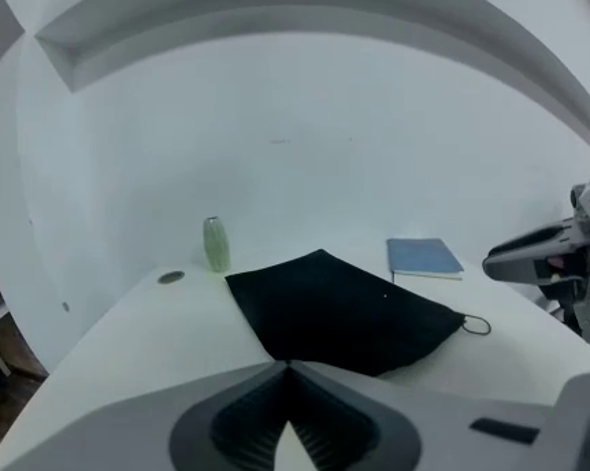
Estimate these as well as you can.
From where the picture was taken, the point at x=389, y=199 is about 0.522 metres away.
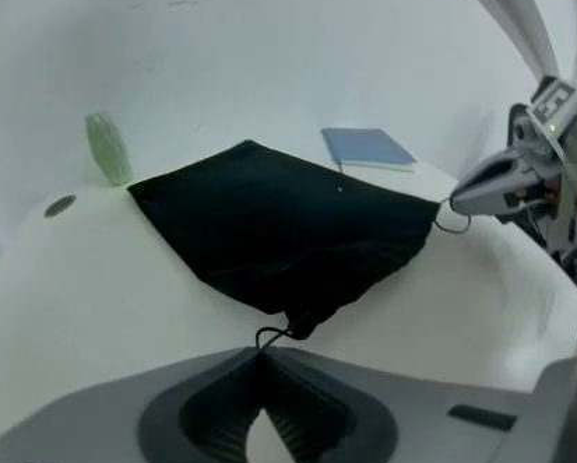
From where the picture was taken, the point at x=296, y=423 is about 0.072 metres away.
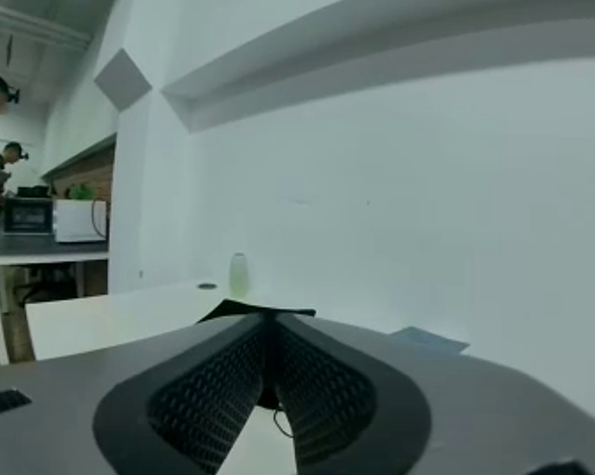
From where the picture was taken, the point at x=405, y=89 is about 0.483 metres away.
